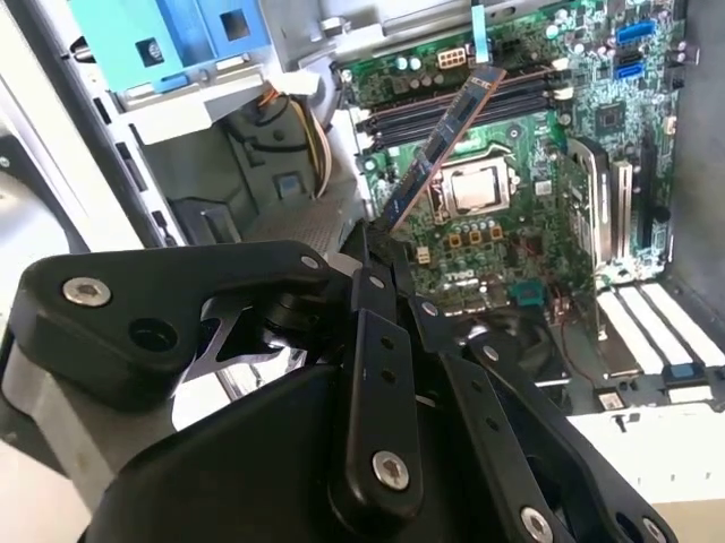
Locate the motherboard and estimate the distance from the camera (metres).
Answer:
(534,244), 0.403 metres

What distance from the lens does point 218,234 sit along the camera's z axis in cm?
26.3

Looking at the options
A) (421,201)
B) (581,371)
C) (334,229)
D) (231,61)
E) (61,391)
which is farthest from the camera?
(421,201)

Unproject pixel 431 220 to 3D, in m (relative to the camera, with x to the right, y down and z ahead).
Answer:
(0.062, -0.045, 0.399)

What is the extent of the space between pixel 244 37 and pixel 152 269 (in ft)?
0.508

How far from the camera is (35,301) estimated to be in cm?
6.3

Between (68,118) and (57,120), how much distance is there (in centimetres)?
22.4

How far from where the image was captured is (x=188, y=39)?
0.203m

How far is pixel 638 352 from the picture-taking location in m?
0.343

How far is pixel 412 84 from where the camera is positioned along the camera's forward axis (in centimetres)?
33.2

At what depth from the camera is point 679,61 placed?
0.313 metres

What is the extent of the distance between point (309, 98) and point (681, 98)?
0.282 m

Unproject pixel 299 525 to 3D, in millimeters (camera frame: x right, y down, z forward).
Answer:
(-8, 33, 57)

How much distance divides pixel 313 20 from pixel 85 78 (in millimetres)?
154

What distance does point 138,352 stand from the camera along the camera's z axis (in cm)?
6.5

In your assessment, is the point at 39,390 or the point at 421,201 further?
the point at 421,201

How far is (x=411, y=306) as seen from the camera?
0.399 feet

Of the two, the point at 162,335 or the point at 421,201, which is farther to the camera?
the point at 421,201
